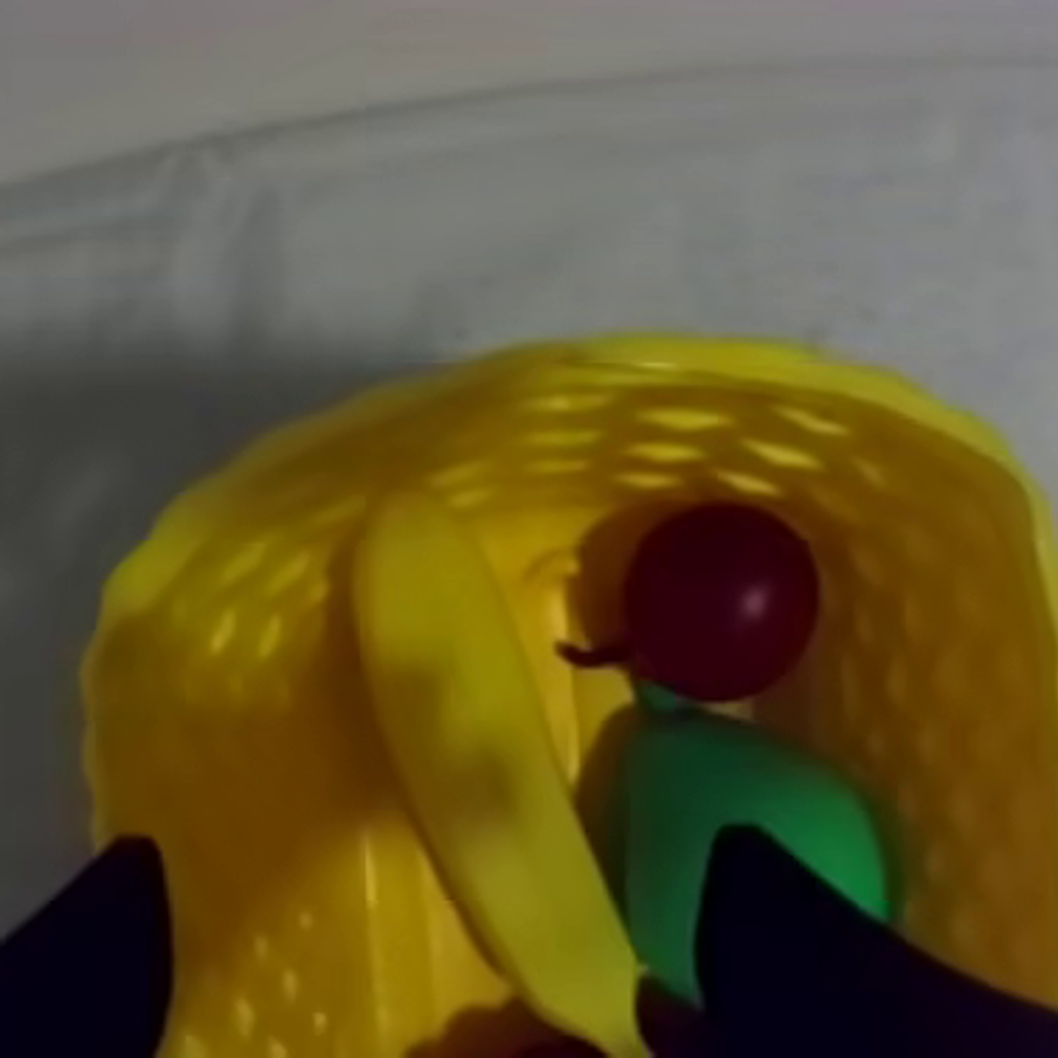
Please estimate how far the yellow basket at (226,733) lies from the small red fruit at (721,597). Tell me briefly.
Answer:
The distance is about 125 mm.
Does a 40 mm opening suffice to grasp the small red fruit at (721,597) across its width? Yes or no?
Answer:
no
